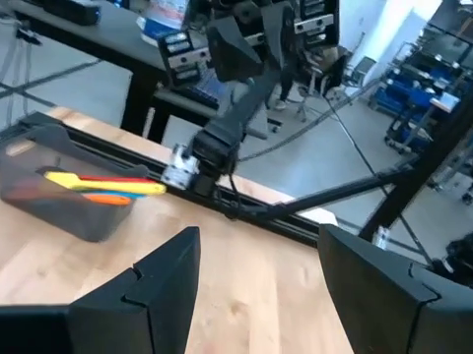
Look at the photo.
Prompt: Need the left-right offset of the yellow spatula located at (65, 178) wrt the fingertips.
Response: left 0.243 m

Prompt: How far does the arm still need to advance before the fingertips are even with the yellow spatula?
Response: 0.332 m

